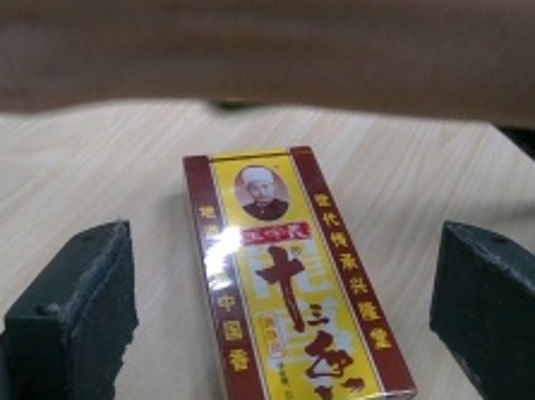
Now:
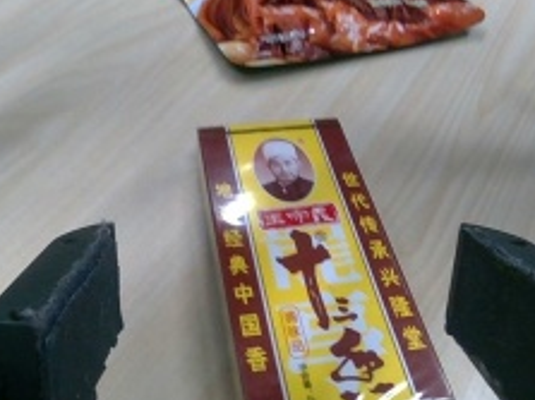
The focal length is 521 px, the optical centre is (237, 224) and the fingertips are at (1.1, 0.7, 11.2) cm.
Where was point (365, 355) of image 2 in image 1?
[337, 354]
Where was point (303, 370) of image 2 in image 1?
[281, 368]
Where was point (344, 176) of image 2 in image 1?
[316, 196]
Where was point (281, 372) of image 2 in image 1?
[261, 370]
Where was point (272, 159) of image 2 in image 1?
[251, 183]
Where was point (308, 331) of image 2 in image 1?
[285, 334]
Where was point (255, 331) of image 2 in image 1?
[237, 335]
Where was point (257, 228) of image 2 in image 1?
[238, 245]
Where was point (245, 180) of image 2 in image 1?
[227, 203]
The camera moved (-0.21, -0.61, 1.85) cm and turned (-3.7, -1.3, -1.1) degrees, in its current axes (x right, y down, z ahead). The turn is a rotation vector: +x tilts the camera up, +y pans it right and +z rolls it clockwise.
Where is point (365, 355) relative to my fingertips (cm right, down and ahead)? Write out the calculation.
Match in image 1: (337, 354)
Lens distortion: small
With the camera's turn undone = (337, 354) rotated by (3.7, 1.3, 1.1) degrees = (346, 321)
Shift in y = 321 - 355 = -34 px
Pixels from centre = 321 - 224 = 97 px
Depth = (focal length · move down - pixels from centre · move ahead) / shift = (521 · (-0.61) - 97 · 1.85) / (-34) = (-317.81 - 179.45) / (-34) = -497.26 / (-34) = 14.6 cm
Right of the camera = (x - centre x) · depth / focal length = (365 - 237) · 14.6 / 521 = 3.6 cm
Down from the camera = (y - centre y) · depth / focal length = (355 - 224) · 14.6 / 521 = 3.7 cm
From the fingertips = (right, down, depth) - fingertips = (3.6, 3.7, 14.6) - (1.1, 0.7, 11.2) = (2.5, 3.0, 3.4) cm
Would closing now pinch that exact spot? no
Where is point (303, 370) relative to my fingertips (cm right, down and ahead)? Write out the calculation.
Match in image 1: (281, 368)
Lens distortion: small
With the camera's turn undone = (281, 368) rotated by (3.7, 1.3, 1.1) degrees = (290, 334)
Shift in y = 334 - 370 = -36 px
Pixels from centre = 334 - 224 = 110 px
Depth = (focal length · move down - pixels from centre · move ahead) / shift = (521 · (-0.61) - 110 · 1.85) / (-36) = (-317.81 - 203.5) / (-36) = -521.31 / (-36) = 14.5 cm
Right of the camera = (x - centre x) · depth / focal length = (303 - 237) · 14.5 / 521 = 1.8 cm
Down from the camera = (y - centre y) · depth / focal length = (370 - 224) · 14.5 / 521 = 4.1 cm
From the fingertips = (right, down, depth) - fingertips = (1.8, 4.1, 14.5) - (1.1, 0.7, 11.2) = (0.7, 3.4, 3.3) cm
Would closing now pinch that exact spot? no
